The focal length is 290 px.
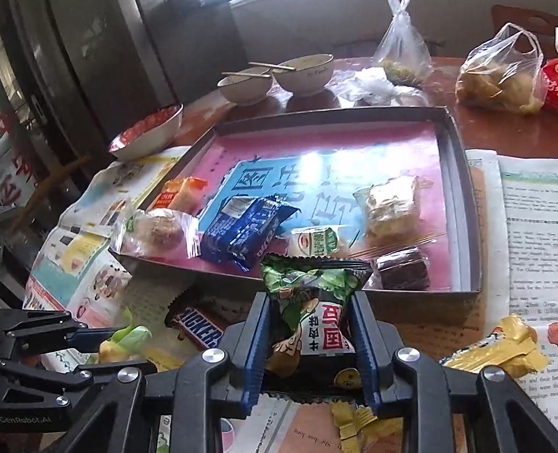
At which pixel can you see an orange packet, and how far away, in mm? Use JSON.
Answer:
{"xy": [181, 189], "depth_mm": 290}

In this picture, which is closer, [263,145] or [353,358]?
[353,358]

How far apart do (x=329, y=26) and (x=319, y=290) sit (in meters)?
1.342

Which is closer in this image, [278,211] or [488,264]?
[488,264]

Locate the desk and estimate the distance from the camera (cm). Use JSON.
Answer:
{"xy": [527, 127], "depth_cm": 25.4}

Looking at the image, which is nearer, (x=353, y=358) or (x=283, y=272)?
(x=353, y=358)

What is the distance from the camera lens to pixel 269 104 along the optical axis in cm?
50.6

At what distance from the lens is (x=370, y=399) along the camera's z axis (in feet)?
0.223

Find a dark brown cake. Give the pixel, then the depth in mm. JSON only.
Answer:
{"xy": [403, 267], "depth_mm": 149}

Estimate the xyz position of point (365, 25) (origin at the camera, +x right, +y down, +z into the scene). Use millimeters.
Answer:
(351, -884, 1002)

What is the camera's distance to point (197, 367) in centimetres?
7.4

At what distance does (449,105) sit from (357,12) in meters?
0.991

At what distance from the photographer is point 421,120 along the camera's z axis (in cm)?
27.0

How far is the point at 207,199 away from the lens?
30.7 centimetres

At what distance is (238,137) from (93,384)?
1.095 feet

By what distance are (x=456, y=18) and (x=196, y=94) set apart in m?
1.127

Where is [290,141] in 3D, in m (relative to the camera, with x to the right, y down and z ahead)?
(0.013, -0.102, 0.339)

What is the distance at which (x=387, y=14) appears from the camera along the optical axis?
3.045ft

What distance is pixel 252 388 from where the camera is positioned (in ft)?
0.244

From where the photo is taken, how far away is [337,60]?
0.639 meters
